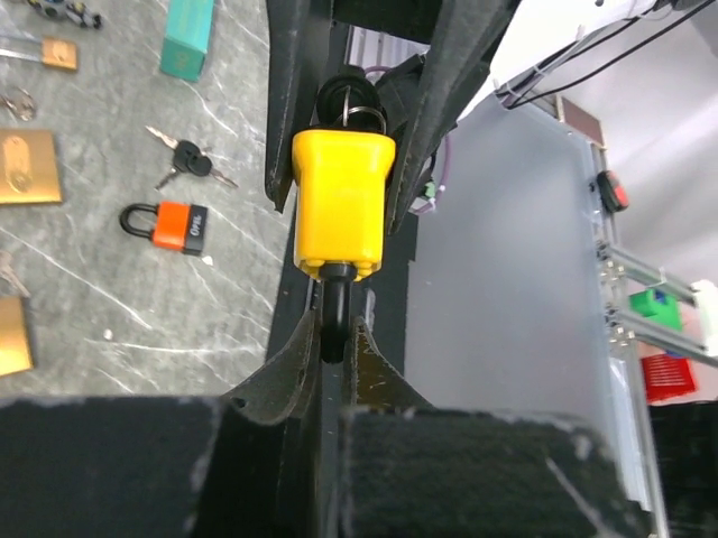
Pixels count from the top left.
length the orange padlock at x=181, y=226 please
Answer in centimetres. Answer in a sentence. At full length, the orange padlock at x=181, y=226 measures close to 7 cm.
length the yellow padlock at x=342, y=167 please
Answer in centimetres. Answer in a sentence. At full length, the yellow padlock at x=342, y=167 measures close to 3 cm.
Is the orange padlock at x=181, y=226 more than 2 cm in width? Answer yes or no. yes
